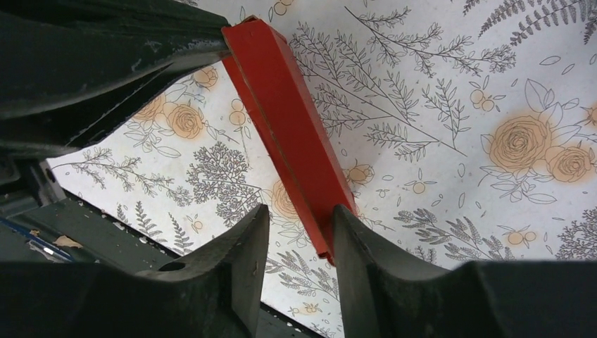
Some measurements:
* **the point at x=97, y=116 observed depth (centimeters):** 10.9
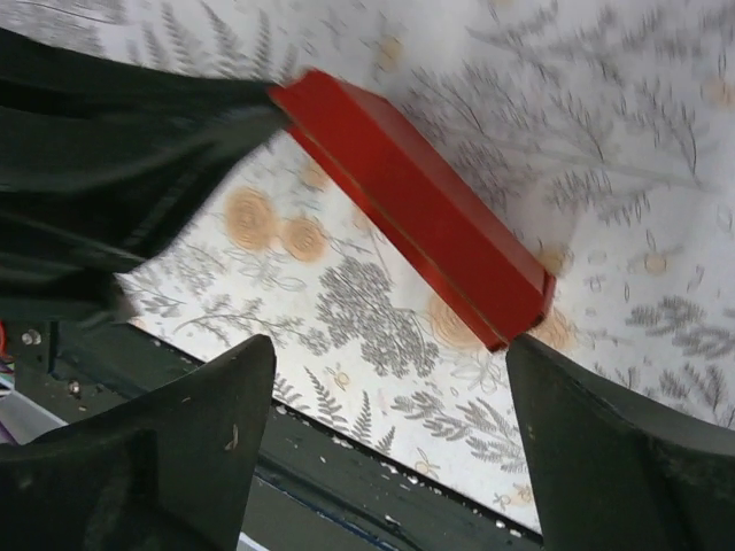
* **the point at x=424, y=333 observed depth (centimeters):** 28.4
